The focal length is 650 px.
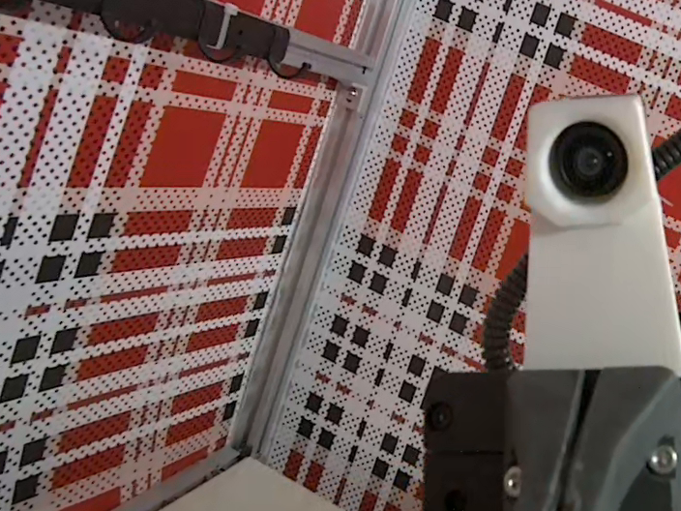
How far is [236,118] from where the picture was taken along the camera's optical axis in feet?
2.260

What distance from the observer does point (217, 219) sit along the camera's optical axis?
0.736 metres

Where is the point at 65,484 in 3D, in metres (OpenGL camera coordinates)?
(-0.235, -0.199, -0.744)

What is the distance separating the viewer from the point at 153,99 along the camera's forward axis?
60.9cm

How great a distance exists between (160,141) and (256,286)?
0.802ft

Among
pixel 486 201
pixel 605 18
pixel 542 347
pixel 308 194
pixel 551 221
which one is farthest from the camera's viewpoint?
pixel 308 194

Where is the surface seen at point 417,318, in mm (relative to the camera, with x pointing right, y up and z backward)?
(95, -71, -808)

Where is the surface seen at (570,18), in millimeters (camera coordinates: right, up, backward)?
(244, 244, -676)

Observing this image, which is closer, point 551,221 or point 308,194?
point 551,221

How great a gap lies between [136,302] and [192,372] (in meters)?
0.137

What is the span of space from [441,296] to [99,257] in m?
0.337

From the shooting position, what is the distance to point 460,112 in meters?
0.754

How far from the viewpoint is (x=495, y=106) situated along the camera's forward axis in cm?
73.1

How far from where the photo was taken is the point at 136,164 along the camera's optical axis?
0.631 meters

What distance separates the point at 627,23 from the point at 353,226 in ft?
1.295

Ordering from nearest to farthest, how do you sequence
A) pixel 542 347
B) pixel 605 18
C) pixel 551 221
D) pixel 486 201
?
pixel 551 221 < pixel 542 347 < pixel 605 18 < pixel 486 201

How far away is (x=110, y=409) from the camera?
2.458ft

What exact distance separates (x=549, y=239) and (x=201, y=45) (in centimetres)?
43.0

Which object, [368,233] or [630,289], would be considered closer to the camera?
[630,289]

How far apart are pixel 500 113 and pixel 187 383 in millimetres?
441

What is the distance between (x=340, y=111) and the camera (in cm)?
79.9

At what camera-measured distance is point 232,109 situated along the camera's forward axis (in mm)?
683

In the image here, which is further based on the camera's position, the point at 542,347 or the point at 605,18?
the point at 605,18
